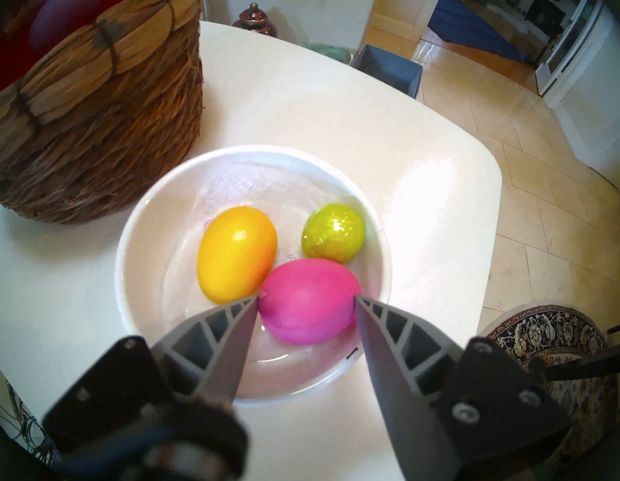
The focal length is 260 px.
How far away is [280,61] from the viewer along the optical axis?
28.4 cm

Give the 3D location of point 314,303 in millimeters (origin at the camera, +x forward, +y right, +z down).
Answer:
(114, 2, 28)

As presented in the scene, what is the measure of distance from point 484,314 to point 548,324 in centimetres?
43.1

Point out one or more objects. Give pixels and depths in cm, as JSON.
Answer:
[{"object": "yellow egg", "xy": [236, 254], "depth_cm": 12.6}, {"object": "white bowl", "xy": [149, 227], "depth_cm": 13.3}, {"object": "glittery green egg", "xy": [333, 232], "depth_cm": 13.9}, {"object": "pink egg", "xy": [309, 300], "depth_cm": 11.5}]

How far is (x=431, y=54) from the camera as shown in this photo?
2011 mm

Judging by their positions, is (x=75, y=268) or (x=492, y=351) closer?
(x=492, y=351)

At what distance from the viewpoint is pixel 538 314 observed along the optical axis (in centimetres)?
107.2

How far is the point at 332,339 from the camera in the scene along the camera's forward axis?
0.439ft

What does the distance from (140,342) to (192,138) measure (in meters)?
0.185

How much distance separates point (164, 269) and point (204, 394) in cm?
10.4

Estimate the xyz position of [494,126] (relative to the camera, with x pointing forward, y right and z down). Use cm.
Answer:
(165.9, 135.1, -81.8)

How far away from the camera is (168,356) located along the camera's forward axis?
7.3cm

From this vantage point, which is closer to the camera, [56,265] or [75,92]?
[75,92]

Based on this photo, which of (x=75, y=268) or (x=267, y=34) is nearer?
(x=75, y=268)

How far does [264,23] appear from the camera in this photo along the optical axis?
96.1cm

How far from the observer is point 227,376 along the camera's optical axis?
8.2cm

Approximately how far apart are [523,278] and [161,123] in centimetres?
154.8

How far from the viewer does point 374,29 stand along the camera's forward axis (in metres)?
2.051
